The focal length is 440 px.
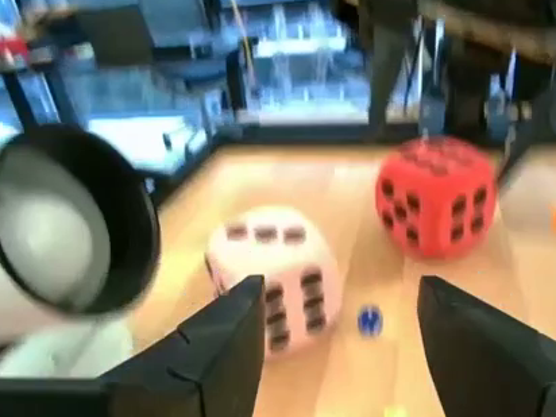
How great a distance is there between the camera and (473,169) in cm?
35.4

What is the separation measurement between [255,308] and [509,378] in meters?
0.047

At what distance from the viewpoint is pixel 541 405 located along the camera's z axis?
0.058 meters

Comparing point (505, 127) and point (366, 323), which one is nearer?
point (366, 323)

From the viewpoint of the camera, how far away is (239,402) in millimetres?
79

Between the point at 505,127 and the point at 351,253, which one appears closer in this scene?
the point at 351,253

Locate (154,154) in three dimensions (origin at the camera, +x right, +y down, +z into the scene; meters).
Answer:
(-0.185, -0.081, 0.668)

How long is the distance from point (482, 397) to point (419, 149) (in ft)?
1.148

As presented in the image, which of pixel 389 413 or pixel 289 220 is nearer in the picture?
pixel 389 413

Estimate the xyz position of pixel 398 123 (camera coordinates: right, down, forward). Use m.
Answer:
(0.175, -0.123, 0.627)

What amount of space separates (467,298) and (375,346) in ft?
0.774

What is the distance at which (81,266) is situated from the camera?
0.880ft

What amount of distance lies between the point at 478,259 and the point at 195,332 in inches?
14.25

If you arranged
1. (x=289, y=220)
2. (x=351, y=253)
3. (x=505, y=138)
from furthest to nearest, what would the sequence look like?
(x=505, y=138) → (x=351, y=253) → (x=289, y=220)

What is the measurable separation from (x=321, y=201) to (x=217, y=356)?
0.450m

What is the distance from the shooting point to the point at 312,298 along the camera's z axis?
301 millimetres

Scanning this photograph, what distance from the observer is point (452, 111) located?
57.6 cm

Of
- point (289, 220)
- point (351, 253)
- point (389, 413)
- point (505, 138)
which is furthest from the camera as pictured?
point (505, 138)

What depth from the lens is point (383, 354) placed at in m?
0.301

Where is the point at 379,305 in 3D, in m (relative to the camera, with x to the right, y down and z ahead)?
(0.082, 0.078, 0.346)

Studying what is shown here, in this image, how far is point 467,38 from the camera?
23.6cm

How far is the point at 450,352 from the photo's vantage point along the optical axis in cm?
8.5

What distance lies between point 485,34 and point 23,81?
2659 mm
